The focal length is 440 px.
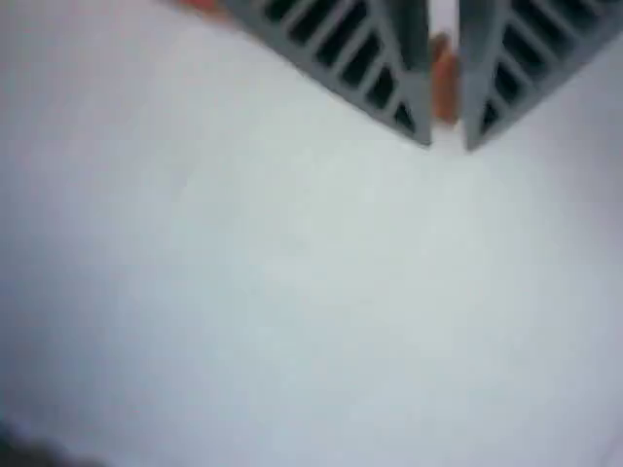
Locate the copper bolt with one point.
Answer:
[443, 82]

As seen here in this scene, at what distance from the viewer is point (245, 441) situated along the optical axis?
0.174 m
